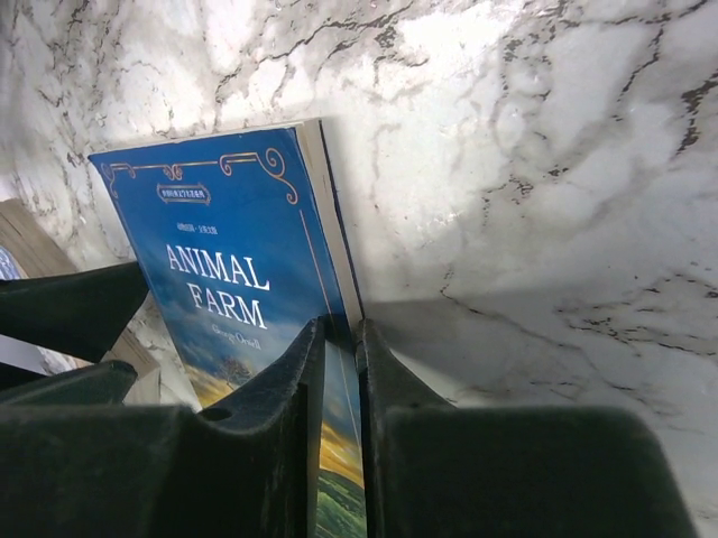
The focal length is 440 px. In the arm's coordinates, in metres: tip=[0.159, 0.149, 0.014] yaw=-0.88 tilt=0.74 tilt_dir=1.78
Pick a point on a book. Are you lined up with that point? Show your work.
Book: at (230, 215)
Where the gripper would land if it went straight down: (345, 329)
Gap right in the picture ≈ -0.046 m
Gap up in the picture ≈ 0.032 m
Picture right, in the arm's axes = (cos(yaw), sin(yaw)) = (cos(-0.88), sin(-0.88)) = (0.637, -0.771)
Picture up, in the arm's axes = (-sin(yaw), cos(yaw)) = (0.771, 0.637)
Move = gap right · picture right + gap up · picture up = -0.046 · (0.637, -0.771) + 0.032 · (0.771, 0.637) = (-0.005, 0.056) m
New position = tip + move = (0.159, 0.149) + (-0.005, 0.056) = (0.154, 0.205) m
Distance to move = √((-0.005)² + 0.056²) = 0.056 m
Lined up (within 0.02 m)? 0.056 ≥ 0.02, so no
